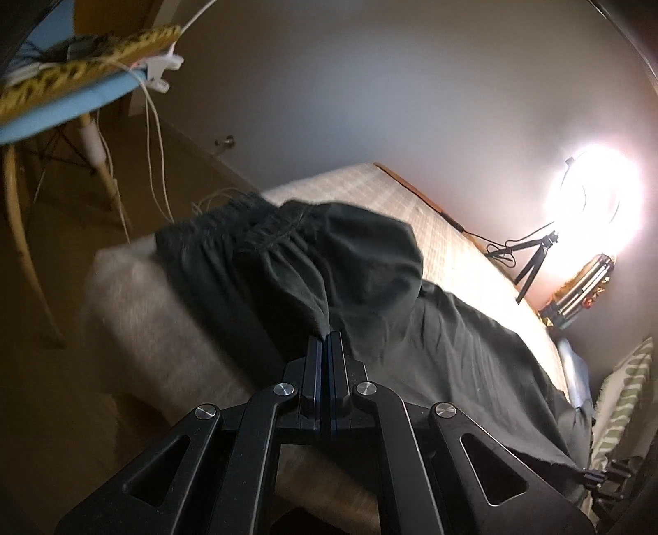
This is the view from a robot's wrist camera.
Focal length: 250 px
**From where this photo was taken, how far away is pixel (386, 475)?**
42 mm

**Depth of pixel (497, 151) from the viewer?**
430 mm

**Please compute the straight-line distance between pixel (341, 474) and pixel (386, 234).**
169 mm

**Please determine whether pixel (386, 234) is closer to the camera than pixel (414, 111). (Y/N)**
Y

**Distance of pixel (122, 386) from the lens?**
79 mm

**is pixel (410, 132) nearer to camera compared to pixel (341, 474)
(Y/N)**
N

**How far would I have to move to get from pixel (122, 386) to pixel (497, 151) in a straight line?**
683 mm

**Kindly provide the distance between pixel (414, 111) and pixel (386, 475).**
635 mm

